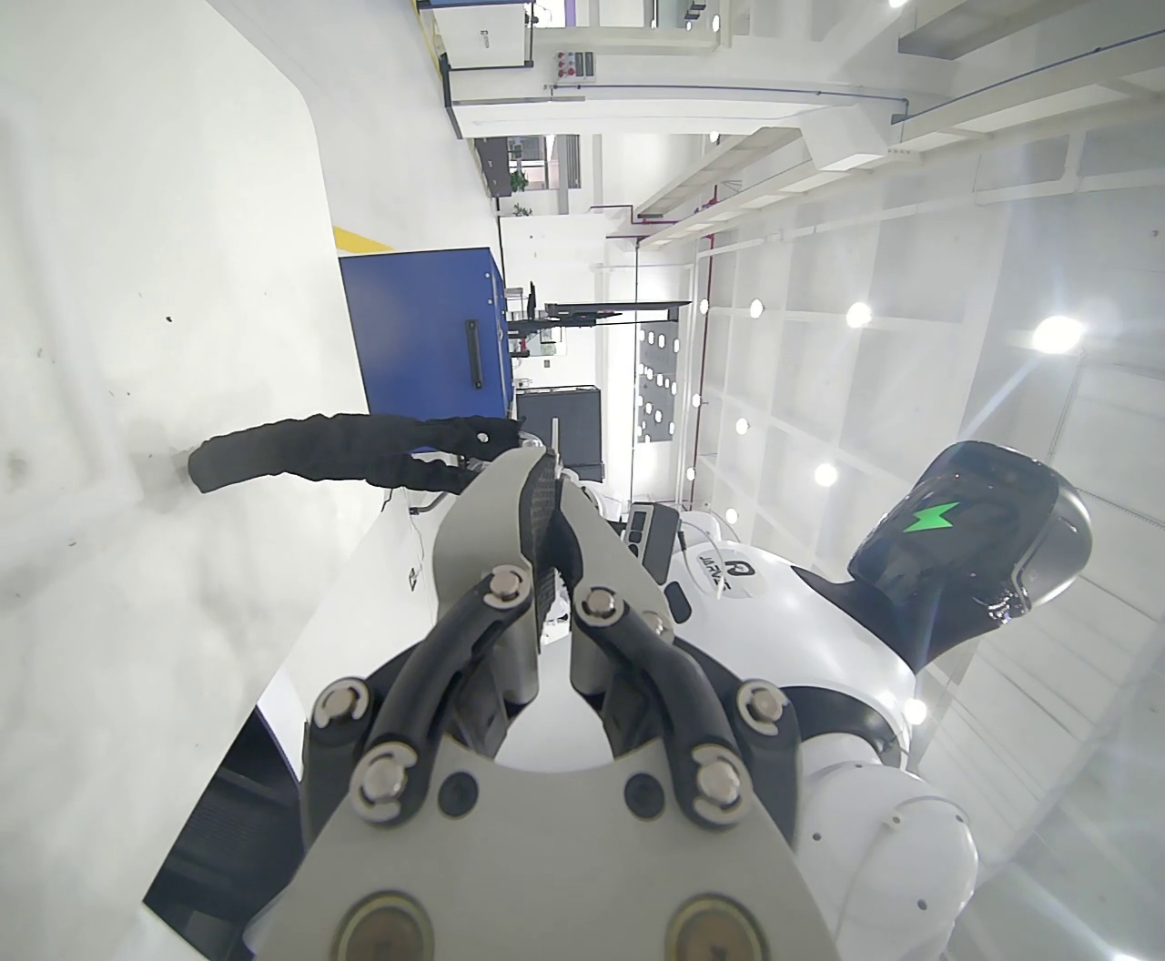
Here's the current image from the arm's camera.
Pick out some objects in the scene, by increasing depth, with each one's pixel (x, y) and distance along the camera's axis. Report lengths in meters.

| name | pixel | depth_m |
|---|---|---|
| white humanoid robot | [669, 739] | 0.064 |
| blue metal cabinet | [430, 338] | 0.883 |

